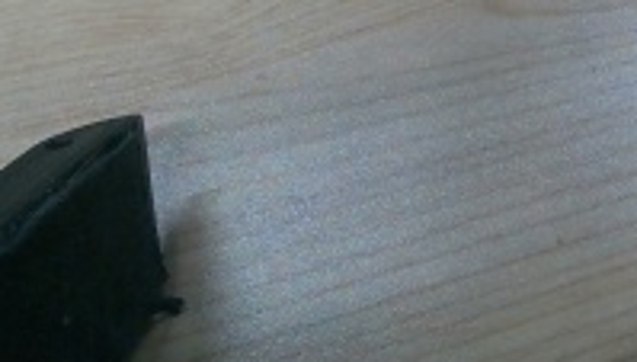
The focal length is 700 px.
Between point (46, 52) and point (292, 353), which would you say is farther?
point (46, 52)

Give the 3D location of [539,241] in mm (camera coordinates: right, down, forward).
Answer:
(41, 11, 125)

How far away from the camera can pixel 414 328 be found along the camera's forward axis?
4.88 inches

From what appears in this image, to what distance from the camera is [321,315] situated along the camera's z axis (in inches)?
5.00

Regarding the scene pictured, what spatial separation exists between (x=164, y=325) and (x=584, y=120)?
0.087 metres

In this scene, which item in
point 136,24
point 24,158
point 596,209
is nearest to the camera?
point 24,158

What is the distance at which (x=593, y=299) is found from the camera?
121 millimetres

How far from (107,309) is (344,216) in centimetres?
5.3

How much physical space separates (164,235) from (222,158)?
0.69 inches

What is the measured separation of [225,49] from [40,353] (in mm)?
81

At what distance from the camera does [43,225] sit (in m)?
0.077

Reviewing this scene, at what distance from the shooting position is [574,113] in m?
0.131

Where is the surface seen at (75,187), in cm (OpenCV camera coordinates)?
(-2.7, 0.0, 8.2)

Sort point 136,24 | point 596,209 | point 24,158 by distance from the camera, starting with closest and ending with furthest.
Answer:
point 24,158
point 596,209
point 136,24

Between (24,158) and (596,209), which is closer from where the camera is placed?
(24,158)

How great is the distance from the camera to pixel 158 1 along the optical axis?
0.493 ft

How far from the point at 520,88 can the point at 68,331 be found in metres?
0.092

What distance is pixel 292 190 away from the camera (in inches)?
5.29

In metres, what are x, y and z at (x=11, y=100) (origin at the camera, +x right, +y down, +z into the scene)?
(-0.060, -0.016, 0.147)

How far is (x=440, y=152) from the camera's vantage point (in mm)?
133

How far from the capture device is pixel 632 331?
0.389ft

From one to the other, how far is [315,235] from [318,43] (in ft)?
0.131

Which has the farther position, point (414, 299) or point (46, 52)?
point (46, 52)
